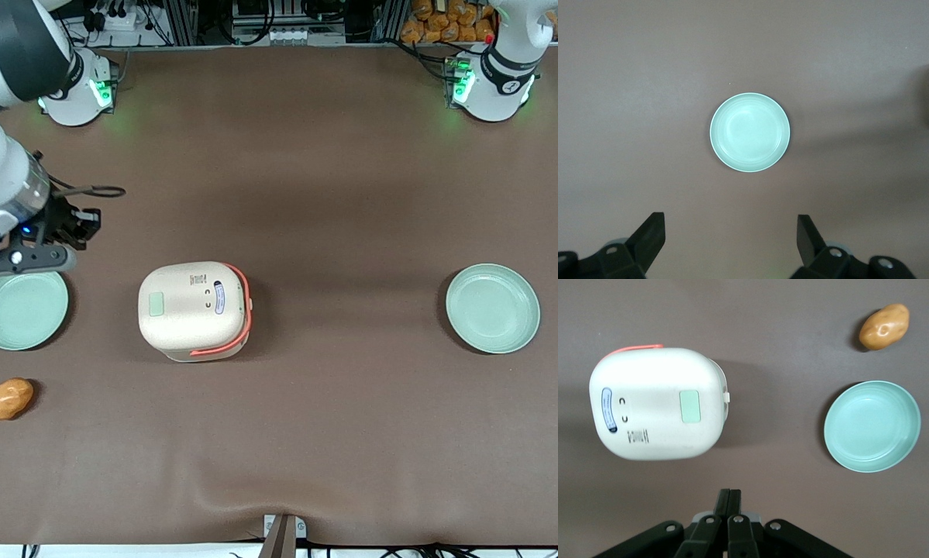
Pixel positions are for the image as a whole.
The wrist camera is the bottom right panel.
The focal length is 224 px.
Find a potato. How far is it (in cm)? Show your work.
Position in the image: (883, 326)
Endpoints: (876, 311), (893, 342)
Apparent size = sqrt((893 - 876)**2 + (342 - 311)**2) = 35 px
Actual size ~ 6.6 cm
Distance = focal length * actual size / apparent size = 224 * 6.6 / 35 = 42.2 cm
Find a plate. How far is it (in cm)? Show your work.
Position in the image: (872, 426)
Endpoints: (837, 461), (907, 391)
Apparent size = sqrt((907 - 837)**2 + (461 - 391)**2) = 99 px
Actual size ~ 19.9 cm
Distance = focal length * actual size / apparent size = 224 * 19.9 / 99 = 45.0 cm
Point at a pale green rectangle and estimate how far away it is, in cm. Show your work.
Position in the image: (690, 406)
Endpoints: (688, 390), (691, 423)
Apparent size = sqrt((691 - 688)**2 + (423 - 390)**2) = 33 px
Actual size ~ 4.5 cm
Distance = focal length * actual size / apparent size = 224 * 4.5 / 33 = 30.5 cm
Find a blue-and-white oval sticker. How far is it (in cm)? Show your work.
Position in the image: (608, 410)
Endpoints: (605, 388), (611, 431)
Apparent size = sqrt((611 - 605)**2 + (431 - 388)**2) = 43 px
Actual size ~ 6.0 cm
Distance = focal length * actual size / apparent size = 224 * 6.0 / 43 = 31.3 cm
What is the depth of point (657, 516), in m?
0.541
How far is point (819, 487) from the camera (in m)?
0.517
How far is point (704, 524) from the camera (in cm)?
10.4
